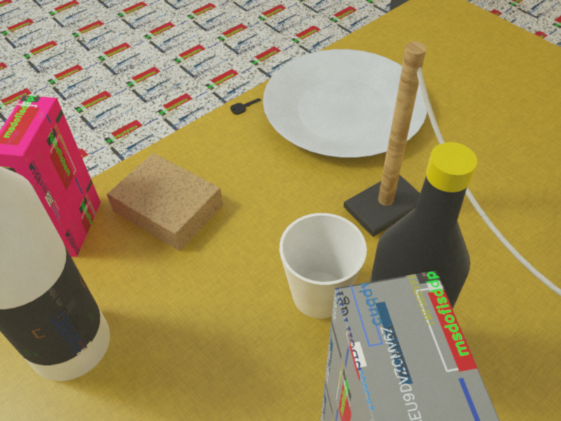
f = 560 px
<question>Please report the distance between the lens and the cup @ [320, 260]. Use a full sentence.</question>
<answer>From the viewpoint of this photo, the cup @ [320, 260] is 25.8 in away.</answer>
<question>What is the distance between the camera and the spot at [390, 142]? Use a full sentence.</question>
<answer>The camera sees the spot at [390, 142] at a depth of 25.0 in.</answer>
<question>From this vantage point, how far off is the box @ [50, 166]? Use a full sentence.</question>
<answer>As far as I can tell, the box @ [50, 166] is 24.0 in from the camera.</answer>
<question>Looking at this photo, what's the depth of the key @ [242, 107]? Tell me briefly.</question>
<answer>The depth of the key @ [242, 107] is 33.7 in.</answer>
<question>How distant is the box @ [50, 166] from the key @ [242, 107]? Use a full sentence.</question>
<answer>The segment joining the key @ [242, 107] and the box @ [50, 166] has a length of 13.0 in.</answer>
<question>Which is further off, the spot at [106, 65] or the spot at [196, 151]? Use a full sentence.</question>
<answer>Measured from the camera, the farther of the spot at [106, 65] and the spot at [196, 151] is the spot at [106, 65].</answer>
